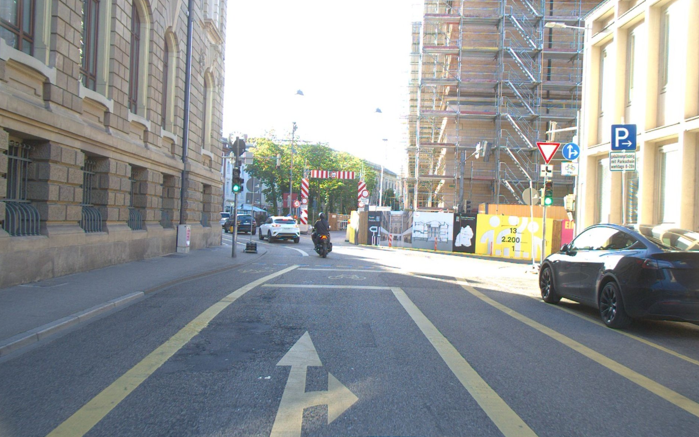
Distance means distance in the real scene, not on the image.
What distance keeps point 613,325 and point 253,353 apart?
19.1 ft

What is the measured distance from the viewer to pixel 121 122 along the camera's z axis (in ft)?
53.2

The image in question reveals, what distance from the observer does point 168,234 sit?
20891 millimetres

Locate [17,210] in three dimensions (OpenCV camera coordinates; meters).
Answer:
(-6.61, -0.15, 11.98)

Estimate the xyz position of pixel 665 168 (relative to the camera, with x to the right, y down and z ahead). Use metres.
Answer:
(8.86, -1.32, 16.72)

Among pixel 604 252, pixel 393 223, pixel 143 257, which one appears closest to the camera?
pixel 604 252

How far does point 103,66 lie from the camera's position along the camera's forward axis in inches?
610

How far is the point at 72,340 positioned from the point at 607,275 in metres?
7.89

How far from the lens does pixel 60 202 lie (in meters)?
12.7

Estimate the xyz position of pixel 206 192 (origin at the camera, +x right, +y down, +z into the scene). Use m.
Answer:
(-6.61, -1.13, 27.67)

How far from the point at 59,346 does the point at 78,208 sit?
279 inches

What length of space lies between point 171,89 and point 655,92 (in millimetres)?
16097

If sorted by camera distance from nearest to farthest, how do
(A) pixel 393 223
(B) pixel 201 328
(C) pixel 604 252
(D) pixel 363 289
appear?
(B) pixel 201 328, (C) pixel 604 252, (D) pixel 363 289, (A) pixel 393 223

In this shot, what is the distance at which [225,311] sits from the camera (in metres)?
9.83

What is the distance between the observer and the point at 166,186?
2184 cm

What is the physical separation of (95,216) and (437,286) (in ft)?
28.8

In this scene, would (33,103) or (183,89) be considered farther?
(183,89)

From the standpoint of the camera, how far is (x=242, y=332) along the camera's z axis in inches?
328

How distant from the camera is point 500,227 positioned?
100 ft

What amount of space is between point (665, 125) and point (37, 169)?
15837 millimetres

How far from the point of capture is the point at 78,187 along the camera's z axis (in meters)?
13.6

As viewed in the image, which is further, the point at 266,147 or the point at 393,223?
the point at 266,147

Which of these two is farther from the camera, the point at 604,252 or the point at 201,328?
the point at 604,252
